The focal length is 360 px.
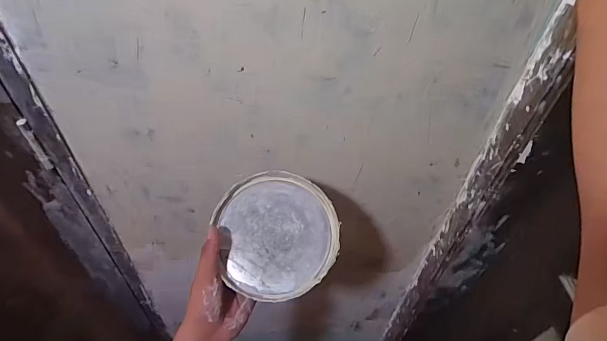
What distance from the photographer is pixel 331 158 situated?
52.1 centimetres

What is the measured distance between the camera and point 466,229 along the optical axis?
576 millimetres

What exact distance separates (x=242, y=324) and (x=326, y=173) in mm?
235

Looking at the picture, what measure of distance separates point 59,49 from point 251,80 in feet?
0.673

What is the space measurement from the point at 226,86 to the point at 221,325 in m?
0.275

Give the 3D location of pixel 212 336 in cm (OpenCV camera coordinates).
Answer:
(-10.1, 18.4, 40.1)

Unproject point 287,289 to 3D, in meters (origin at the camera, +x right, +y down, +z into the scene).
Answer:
(-0.018, 0.137, 0.420)

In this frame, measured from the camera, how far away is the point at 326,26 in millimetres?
387

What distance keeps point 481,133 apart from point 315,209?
0.254 m

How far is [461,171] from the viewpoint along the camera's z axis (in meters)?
0.551

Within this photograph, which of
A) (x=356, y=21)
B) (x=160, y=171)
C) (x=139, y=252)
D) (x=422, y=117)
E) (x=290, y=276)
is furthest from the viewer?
(x=139, y=252)

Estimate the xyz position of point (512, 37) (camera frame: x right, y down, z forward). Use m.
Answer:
(0.232, -0.148, 0.404)

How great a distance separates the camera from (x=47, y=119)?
456 millimetres

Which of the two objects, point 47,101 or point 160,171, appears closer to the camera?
point 47,101

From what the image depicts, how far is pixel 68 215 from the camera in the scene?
0.608m

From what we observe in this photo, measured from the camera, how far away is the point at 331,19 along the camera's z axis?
1.253 ft

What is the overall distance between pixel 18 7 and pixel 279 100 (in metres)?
0.278

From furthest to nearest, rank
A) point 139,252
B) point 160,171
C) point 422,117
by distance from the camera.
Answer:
point 139,252 → point 160,171 → point 422,117

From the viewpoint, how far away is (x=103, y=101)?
44.5 centimetres

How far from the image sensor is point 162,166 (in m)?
0.526

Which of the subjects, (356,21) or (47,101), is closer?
(356,21)

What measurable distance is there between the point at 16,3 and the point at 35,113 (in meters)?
0.143

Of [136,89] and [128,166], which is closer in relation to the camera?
[136,89]
